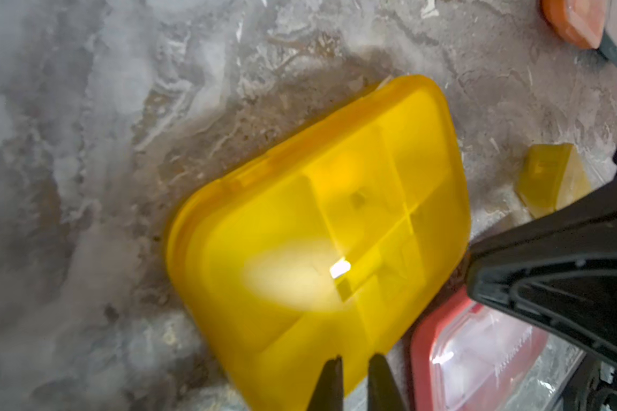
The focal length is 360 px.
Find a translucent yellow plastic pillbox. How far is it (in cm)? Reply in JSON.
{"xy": [316, 248], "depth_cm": 9.6}
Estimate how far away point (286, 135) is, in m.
0.107
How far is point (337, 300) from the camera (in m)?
0.102
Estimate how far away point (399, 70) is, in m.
0.139
